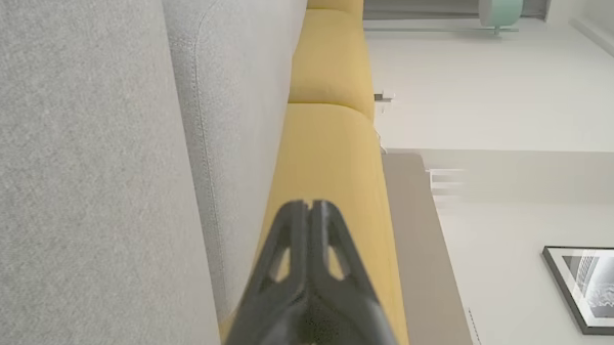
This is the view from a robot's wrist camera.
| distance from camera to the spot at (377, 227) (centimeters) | 125.4 |
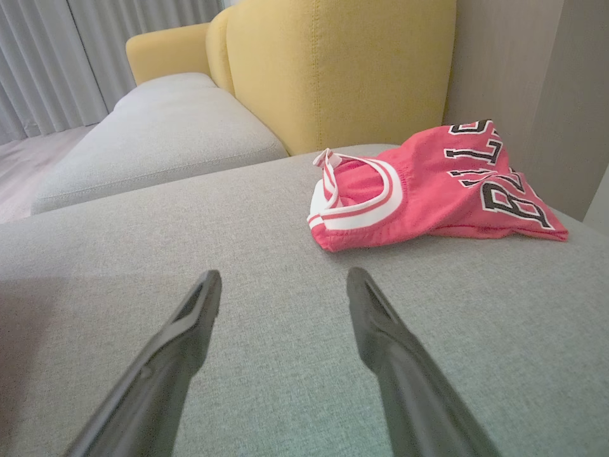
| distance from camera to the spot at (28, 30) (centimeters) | 272.7 |
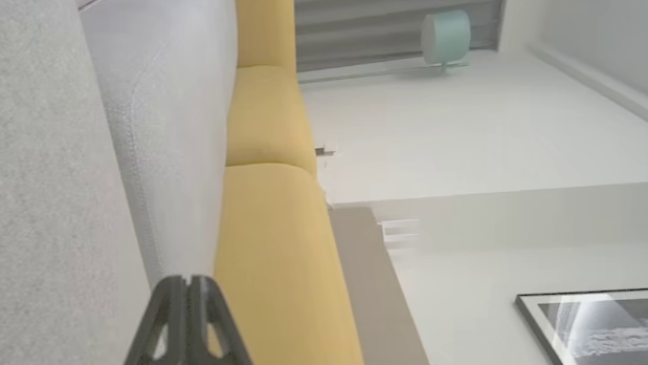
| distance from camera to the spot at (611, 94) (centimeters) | 316.7 |
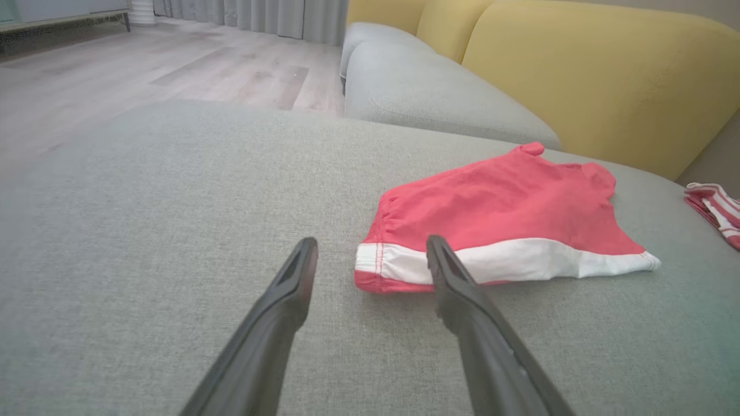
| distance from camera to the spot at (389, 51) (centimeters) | 118.6 |
